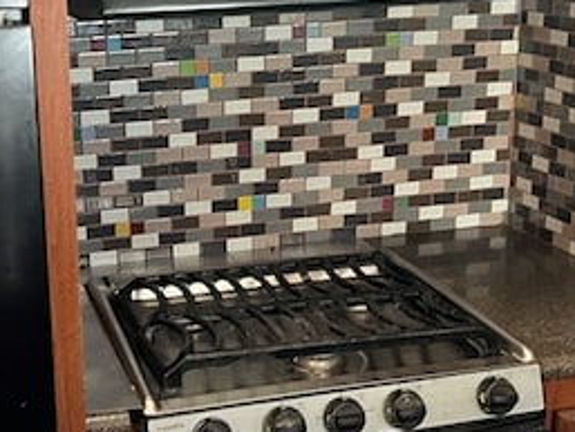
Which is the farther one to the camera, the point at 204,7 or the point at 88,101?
the point at 88,101

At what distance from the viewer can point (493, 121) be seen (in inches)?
86.8

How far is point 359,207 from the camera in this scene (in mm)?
2146

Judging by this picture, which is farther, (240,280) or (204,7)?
(240,280)

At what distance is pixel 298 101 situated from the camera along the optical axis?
2051 millimetres

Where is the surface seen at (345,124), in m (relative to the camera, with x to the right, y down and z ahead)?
(0.10, -0.16, 2.09)

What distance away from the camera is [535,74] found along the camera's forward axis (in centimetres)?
215

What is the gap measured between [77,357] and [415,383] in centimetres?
46

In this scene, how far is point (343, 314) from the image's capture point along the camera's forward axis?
178 cm

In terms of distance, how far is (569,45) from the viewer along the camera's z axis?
207 cm

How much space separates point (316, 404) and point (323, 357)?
4.3 inches

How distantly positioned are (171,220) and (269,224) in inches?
7.3

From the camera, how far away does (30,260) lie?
1363 millimetres

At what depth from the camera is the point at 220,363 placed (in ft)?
5.26

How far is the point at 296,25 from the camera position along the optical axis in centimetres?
202

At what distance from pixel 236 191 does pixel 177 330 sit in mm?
428

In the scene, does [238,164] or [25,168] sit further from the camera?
[238,164]

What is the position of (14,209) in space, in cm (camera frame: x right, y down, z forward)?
(-32, -1, 134)

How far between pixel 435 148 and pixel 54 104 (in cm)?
99

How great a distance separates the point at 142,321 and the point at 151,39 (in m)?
0.50

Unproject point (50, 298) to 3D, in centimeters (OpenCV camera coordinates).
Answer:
(-29, 10, 140)
